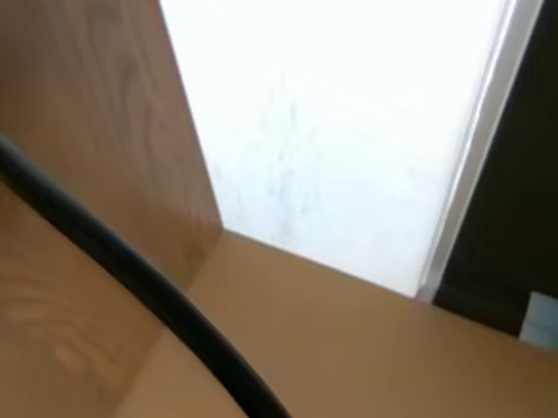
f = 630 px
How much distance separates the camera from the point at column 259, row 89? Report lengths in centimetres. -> 74.4cm
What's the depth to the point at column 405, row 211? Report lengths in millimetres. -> 821mm
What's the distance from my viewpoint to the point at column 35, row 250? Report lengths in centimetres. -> 63.8cm
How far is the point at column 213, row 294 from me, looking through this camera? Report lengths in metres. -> 1.048m
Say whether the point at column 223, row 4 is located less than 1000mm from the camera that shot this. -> Yes
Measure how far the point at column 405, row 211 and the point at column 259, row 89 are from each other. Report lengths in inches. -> 9.8in
